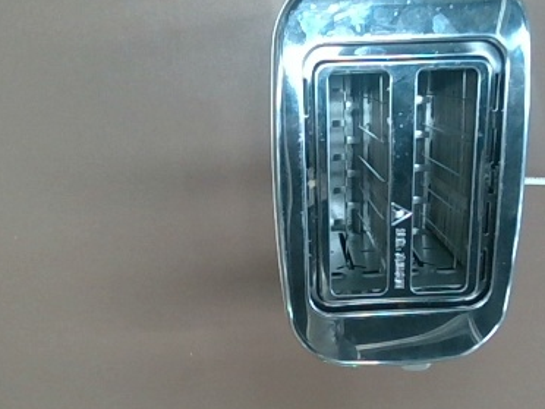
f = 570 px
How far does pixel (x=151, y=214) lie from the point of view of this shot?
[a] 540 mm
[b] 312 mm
a
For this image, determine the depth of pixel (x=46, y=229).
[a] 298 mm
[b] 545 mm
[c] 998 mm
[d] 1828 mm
b
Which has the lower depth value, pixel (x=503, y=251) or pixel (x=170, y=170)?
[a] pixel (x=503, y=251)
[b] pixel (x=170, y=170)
a
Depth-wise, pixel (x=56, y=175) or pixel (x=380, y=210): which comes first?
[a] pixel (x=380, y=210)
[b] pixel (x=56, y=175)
a
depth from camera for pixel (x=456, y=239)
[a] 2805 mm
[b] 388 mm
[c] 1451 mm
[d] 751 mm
b
